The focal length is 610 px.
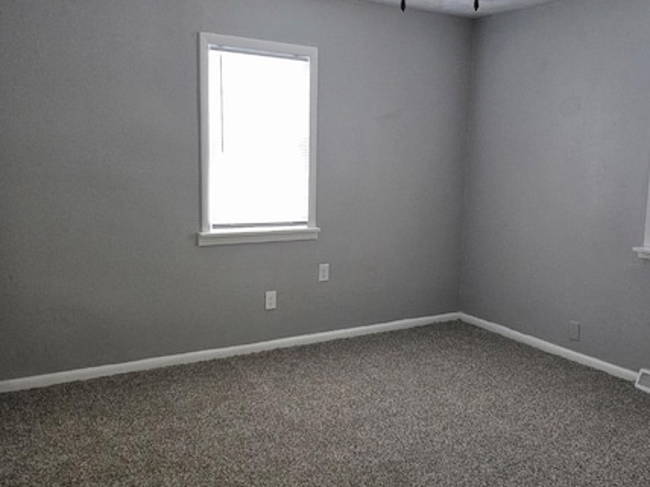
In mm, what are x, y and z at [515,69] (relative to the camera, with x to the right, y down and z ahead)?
(1402, -1284, 4342)

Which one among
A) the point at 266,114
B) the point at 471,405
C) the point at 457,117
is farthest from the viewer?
the point at 457,117

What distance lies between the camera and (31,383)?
139 inches

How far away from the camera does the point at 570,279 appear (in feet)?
13.2

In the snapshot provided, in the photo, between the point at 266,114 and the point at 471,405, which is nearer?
the point at 471,405

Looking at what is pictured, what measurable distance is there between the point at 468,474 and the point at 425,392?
36.0 inches

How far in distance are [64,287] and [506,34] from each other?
3.45 m

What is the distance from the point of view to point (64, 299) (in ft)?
11.7

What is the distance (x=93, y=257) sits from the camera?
3.62 meters

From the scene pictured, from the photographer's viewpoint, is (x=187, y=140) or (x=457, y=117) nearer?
(x=187, y=140)

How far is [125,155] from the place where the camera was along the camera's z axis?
363 cm

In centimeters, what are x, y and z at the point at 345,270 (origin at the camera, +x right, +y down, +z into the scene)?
(16, 20, 446)

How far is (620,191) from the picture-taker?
12.1 ft

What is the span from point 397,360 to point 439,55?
234 centimetres

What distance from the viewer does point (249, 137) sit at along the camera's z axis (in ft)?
13.1

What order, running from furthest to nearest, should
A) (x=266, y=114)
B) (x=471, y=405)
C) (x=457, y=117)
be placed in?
(x=457, y=117), (x=266, y=114), (x=471, y=405)

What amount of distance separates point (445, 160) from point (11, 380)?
3.28 meters

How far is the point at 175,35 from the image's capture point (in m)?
3.66

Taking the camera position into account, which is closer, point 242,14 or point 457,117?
point 242,14

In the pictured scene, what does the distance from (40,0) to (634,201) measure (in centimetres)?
357

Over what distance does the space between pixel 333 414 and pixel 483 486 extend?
93 centimetres

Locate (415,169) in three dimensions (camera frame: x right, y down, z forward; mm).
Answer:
(702, -576, 4635)

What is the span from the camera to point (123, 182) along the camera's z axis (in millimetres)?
3641
